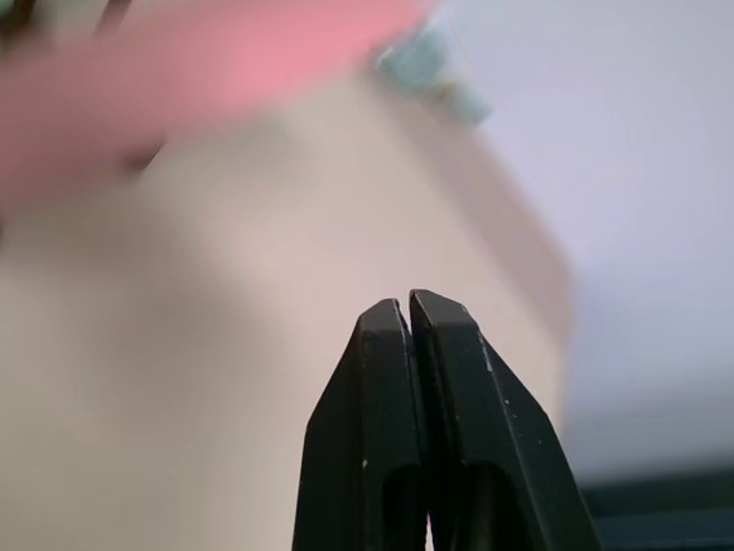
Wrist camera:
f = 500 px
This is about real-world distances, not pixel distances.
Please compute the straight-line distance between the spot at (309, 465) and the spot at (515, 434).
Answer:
26 millimeters
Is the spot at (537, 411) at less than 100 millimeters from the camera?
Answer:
yes
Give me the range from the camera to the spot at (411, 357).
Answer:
79 millimeters
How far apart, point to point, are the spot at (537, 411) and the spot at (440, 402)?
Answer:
13 millimeters
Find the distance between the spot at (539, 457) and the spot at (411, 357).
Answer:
25 millimeters
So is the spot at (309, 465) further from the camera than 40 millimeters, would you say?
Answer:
yes
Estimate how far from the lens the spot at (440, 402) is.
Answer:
66 millimeters
